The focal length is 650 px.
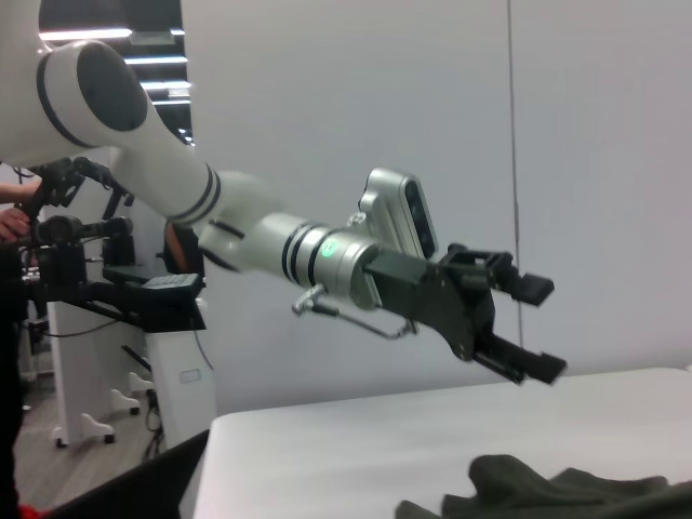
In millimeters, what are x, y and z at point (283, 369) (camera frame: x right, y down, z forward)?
(-87, 137, 835)

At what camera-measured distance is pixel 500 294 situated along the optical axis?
858 millimetres

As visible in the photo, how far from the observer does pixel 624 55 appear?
84.5cm

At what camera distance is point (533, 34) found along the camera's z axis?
2.727ft

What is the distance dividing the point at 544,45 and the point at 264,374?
0.546 metres

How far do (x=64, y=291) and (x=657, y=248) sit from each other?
121.7 cm

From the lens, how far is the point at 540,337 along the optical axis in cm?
86.8

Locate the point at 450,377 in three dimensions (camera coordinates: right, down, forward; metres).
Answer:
(0.128, 0.152, 0.859)

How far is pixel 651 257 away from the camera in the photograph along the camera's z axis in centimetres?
87.2

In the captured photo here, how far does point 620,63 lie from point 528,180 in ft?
0.615

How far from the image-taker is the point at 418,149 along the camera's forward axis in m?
0.830

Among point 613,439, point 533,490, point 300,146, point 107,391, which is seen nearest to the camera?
point 533,490

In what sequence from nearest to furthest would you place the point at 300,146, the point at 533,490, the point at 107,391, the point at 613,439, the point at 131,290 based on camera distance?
the point at 533,490 → the point at 613,439 → the point at 300,146 → the point at 131,290 → the point at 107,391

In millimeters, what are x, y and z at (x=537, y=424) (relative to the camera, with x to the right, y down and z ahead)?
(191, 168, 680)

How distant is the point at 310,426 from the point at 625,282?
46.0 cm

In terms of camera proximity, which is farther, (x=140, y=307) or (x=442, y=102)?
(x=140, y=307)

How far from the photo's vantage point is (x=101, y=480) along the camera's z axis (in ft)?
8.051

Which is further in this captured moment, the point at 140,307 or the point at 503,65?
the point at 140,307

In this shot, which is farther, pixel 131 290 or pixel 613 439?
pixel 131 290

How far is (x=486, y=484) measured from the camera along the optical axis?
505mm

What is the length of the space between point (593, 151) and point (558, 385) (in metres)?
0.303

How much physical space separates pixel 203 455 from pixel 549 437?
1.188 feet

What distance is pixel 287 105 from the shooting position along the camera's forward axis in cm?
80.8
